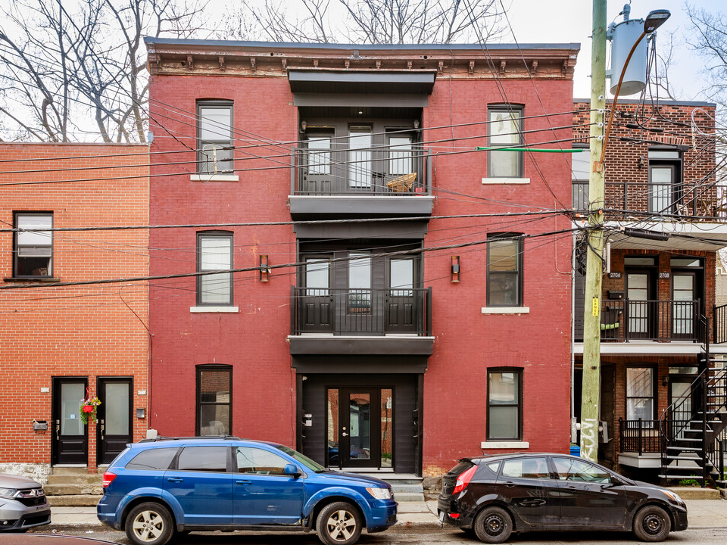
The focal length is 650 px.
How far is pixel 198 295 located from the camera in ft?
51.2

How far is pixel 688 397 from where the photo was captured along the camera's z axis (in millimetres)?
16996

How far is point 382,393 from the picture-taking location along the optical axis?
52.2 feet

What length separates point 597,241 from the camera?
1180cm

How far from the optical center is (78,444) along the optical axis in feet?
50.1

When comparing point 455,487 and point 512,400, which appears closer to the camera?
point 455,487

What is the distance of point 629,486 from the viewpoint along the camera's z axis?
36.2 ft

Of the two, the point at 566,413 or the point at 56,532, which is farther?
the point at 566,413

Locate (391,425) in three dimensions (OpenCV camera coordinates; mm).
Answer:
(670, 3724, 15820)

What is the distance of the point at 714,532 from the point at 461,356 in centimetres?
610

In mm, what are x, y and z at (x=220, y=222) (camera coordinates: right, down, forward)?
(-3415, -1186, 15535)

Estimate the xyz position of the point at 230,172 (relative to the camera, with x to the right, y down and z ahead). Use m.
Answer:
(-3.19, -2.40, 15.57)

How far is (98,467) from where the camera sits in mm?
15061

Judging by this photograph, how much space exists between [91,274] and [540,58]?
11.9 metres

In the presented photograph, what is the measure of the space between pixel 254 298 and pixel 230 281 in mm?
718

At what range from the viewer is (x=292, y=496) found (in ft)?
34.0

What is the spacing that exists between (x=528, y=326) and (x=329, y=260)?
5270 millimetres

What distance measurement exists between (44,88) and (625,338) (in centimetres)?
2050

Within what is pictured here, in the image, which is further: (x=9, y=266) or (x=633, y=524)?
(x=9, y=266)

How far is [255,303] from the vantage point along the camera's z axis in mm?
15513

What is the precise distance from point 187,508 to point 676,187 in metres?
14.1
